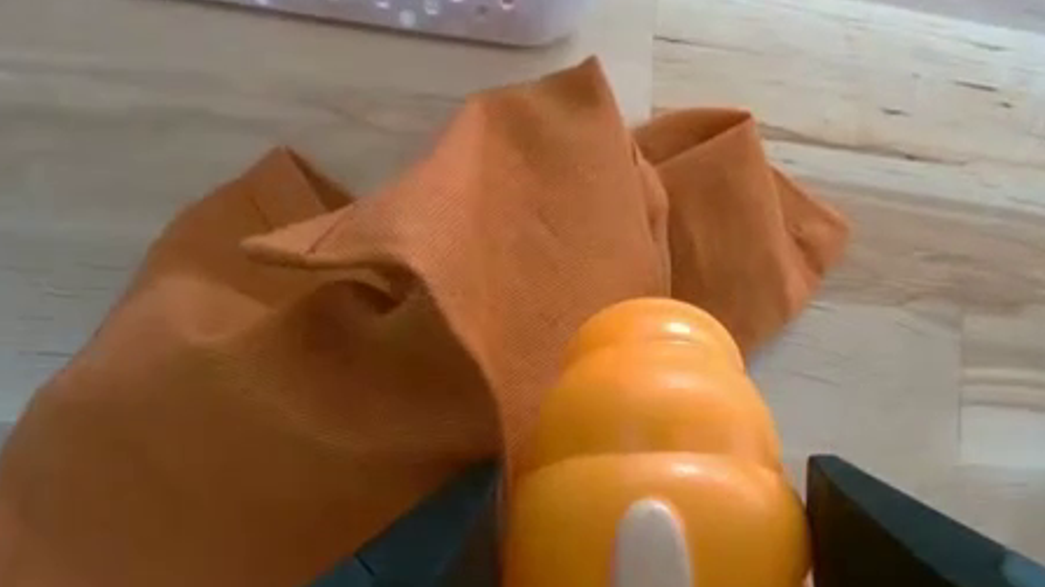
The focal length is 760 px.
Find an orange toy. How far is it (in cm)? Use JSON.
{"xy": [658, 555], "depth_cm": 8.8}
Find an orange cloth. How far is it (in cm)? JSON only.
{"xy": [314, 361], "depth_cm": 14.0}
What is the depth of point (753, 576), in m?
0.090
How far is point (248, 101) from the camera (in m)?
0.181
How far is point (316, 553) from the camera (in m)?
0.145
